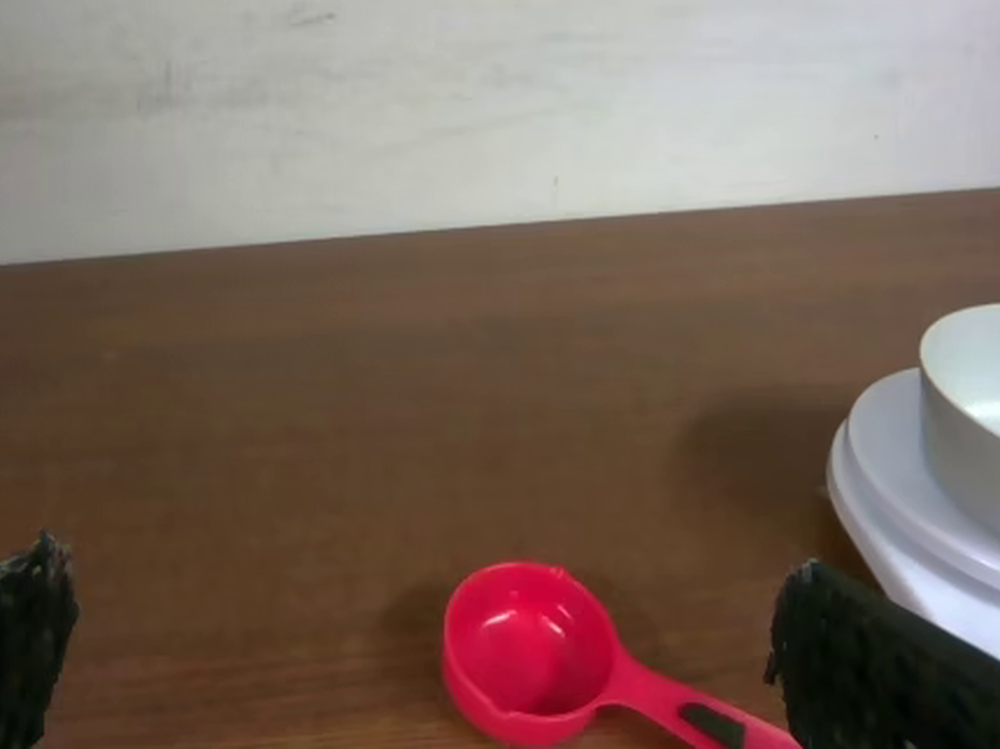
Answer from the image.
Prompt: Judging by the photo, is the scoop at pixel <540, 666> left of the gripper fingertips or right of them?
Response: right

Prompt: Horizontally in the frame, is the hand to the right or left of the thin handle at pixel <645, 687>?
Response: left

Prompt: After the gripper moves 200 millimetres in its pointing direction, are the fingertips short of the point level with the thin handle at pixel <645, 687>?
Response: no

